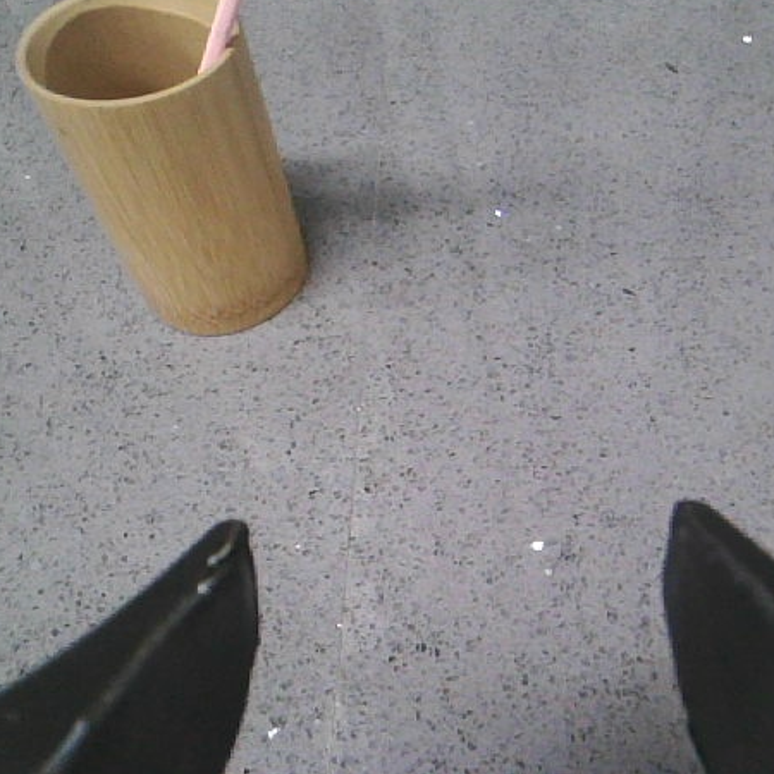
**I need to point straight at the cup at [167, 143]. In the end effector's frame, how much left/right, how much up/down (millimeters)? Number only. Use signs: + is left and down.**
[+104, -32]

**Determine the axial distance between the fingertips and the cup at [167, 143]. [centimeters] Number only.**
20.4

